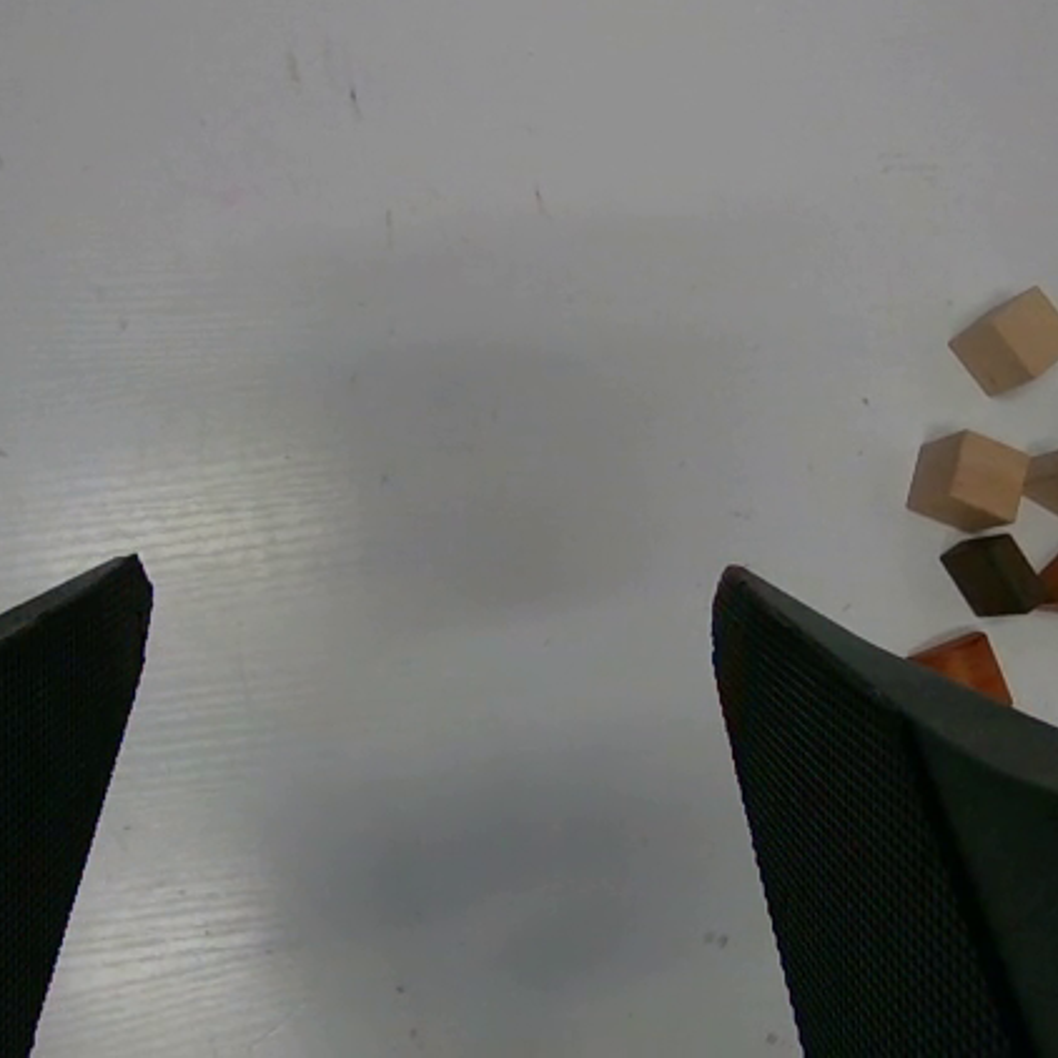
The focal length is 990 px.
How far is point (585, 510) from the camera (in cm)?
38.7
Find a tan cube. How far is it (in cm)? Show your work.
Location: (971, 480)
Edge pixels: (954, 524), (984, 436)
Span in the image = √((984 − 954)² + (524 − 436)²) = 93 px
True span ≈ 3.7 cm
Distance from the camera = focal length × true span ÷ span in the image = 990 × 3.7 ÷ 93 = 39.4 cm
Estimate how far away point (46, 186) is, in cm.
37.9
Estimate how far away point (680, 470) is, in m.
0.395
